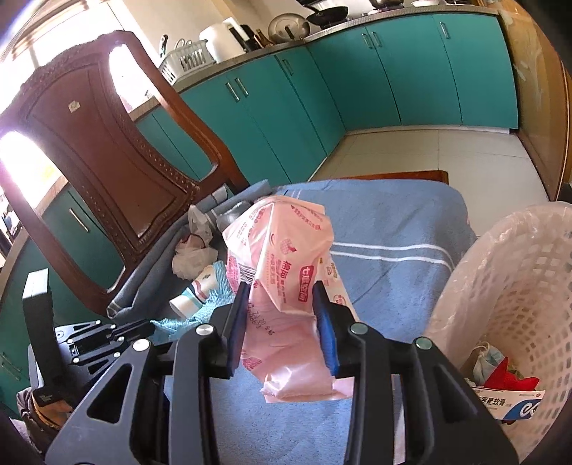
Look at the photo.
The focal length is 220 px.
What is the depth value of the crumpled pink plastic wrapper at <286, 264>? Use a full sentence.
The estimated depth of the crumpled pink plastic wrapper at <286, 264> from the camera is 4.3 inches.
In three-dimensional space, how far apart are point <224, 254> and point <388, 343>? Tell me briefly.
The Euclidean distance from point <224, 254> to point <388, 343> measures 11.8 inches.
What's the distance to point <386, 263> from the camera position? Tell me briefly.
The depth of point <386, 263> is 7.5 inches.
